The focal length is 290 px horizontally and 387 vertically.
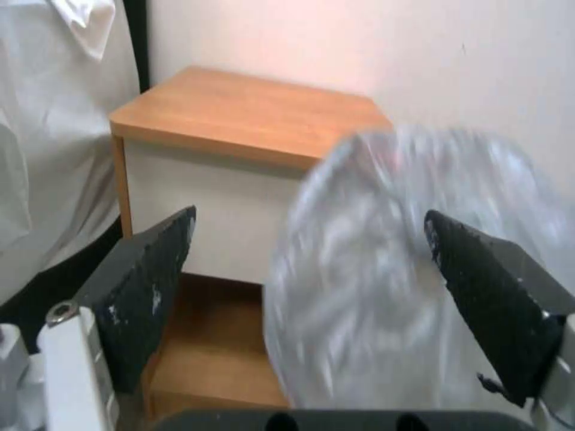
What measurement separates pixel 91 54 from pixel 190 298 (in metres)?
0.429

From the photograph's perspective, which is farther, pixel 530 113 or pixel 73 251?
pixel 530 113

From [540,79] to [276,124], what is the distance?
607 mm

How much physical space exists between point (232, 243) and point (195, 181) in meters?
0.078

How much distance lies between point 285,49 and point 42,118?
0.425 m

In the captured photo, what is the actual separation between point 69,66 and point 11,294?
0.213 m

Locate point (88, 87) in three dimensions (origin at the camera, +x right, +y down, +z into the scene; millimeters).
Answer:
(-271, -132, 394)

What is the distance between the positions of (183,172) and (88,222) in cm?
15.4

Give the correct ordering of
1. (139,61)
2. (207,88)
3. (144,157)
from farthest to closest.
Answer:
(139,61) → (207,88) → (144,157)

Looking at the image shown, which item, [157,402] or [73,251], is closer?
[73,251]

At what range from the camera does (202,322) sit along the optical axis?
2.095ft

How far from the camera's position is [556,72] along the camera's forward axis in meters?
0.605

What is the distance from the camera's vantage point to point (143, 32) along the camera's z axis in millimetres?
564

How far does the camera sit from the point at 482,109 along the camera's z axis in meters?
0.633

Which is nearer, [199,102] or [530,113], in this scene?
[199,102]

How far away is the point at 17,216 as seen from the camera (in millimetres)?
226

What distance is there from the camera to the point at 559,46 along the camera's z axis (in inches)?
23.12

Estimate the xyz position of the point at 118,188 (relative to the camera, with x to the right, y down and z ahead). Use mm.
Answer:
(-209, -25, 360)

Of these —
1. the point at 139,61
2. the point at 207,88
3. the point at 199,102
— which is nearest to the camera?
the point at 199,102

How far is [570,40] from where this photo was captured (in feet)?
1.914

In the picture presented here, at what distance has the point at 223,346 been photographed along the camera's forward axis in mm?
602

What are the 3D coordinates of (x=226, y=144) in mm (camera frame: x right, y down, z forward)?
(-68, -60, 327)

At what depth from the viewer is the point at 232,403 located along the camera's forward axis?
0.534 meters
